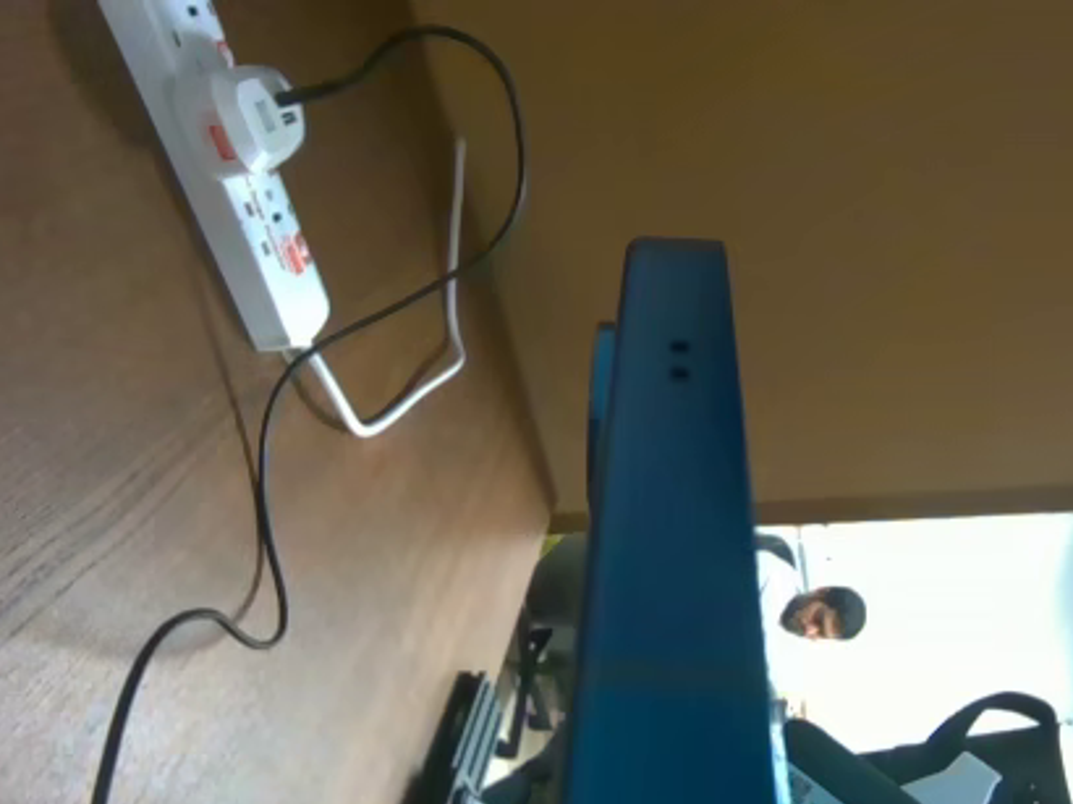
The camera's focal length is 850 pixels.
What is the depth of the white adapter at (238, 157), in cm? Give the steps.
Physical span ≈ 6.9 cm
Edges: (182, 183), (302, 129)
Span in pixels = √((302 - 182)² + (183 - 129)²) = 132 px
Depth = focal length × physical span / span in pixels = 850 × 6.9 / 132 = 44.4 cm
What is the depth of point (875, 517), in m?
0.998
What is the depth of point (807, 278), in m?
0.856
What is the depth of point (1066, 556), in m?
2.940
